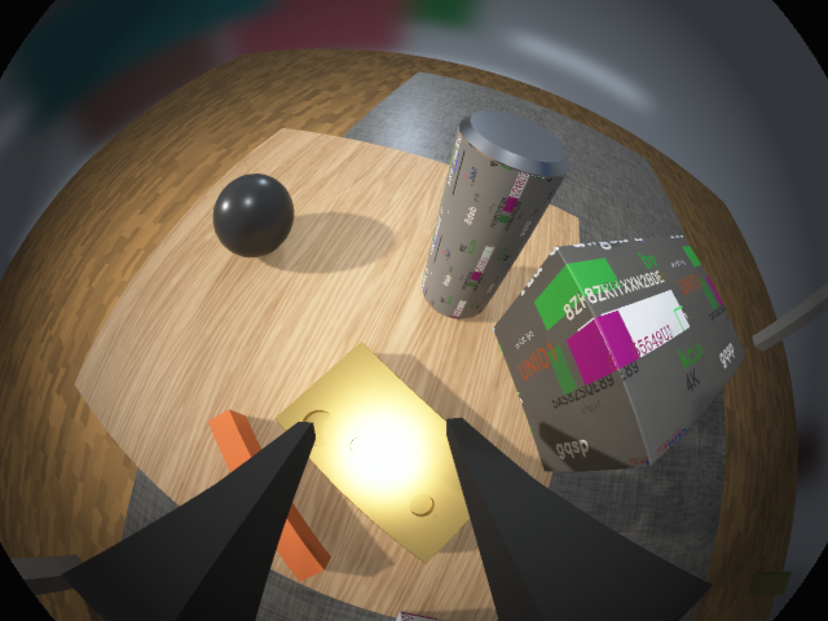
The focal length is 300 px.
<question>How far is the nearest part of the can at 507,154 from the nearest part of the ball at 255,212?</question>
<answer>10.7cm.</answer>
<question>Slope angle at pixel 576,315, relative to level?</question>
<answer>90°.</answer>
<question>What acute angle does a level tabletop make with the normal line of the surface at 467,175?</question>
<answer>0°.</answer>
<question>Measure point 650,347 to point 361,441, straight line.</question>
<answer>15.9cm.</answer>
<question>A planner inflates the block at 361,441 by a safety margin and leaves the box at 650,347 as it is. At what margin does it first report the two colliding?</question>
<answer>3.4cm.</answer>
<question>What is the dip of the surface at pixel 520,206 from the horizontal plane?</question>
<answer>90°.</answer>
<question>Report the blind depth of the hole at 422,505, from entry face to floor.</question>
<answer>0.8cm.</answer>
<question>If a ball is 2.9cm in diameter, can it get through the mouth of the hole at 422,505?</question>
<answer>No.</answer>
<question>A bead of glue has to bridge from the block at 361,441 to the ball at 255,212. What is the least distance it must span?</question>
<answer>10.1cm.</answer>
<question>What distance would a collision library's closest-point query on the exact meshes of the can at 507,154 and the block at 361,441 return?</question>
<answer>5.7cm.</answer>
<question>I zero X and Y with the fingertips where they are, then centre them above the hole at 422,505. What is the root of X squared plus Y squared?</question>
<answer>4.6cm.</answer>
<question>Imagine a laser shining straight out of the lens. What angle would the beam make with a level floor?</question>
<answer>61°.</answer>
